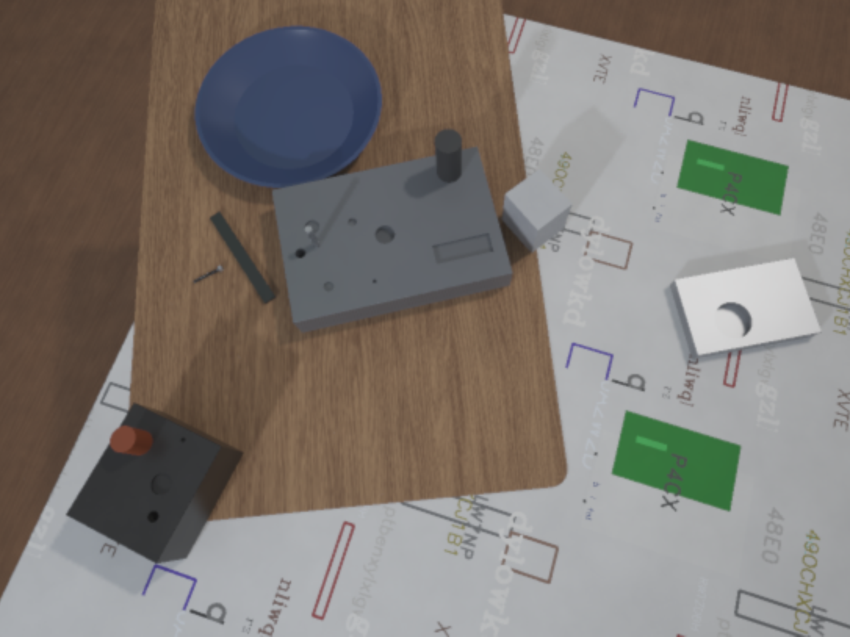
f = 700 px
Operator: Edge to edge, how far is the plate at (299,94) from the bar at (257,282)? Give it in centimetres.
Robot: 4.2 centimetres
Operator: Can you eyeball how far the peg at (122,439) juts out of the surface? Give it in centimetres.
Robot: 3.3 centimetres
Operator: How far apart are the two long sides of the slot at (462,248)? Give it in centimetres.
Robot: 2.0 centimetres
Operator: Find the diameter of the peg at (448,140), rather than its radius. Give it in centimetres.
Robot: 2.6 centimetres
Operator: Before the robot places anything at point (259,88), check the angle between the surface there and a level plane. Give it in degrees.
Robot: 1°
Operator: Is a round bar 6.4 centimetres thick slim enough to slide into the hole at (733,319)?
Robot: no
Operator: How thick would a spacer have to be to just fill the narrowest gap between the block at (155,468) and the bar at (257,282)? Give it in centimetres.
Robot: 13.4 centimetres
